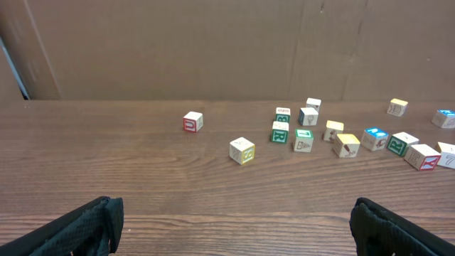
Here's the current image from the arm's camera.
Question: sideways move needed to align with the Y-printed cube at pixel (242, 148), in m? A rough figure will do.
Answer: right by 0.02 meters

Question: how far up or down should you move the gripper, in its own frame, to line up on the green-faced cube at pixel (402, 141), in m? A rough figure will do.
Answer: down by 0.12 meters

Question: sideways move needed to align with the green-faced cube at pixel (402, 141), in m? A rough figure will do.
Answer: right by 0.30 meters

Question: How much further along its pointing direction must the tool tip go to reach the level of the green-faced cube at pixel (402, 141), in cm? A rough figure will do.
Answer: 28 centimeters

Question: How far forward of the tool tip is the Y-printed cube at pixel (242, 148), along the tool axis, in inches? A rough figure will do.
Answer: 10 inches

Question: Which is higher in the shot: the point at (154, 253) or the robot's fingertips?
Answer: the robot's fingertips

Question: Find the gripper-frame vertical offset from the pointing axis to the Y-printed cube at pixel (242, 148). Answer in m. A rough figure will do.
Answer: down by 0.12 meters

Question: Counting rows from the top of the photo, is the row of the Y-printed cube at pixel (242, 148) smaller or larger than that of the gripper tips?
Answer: smaller

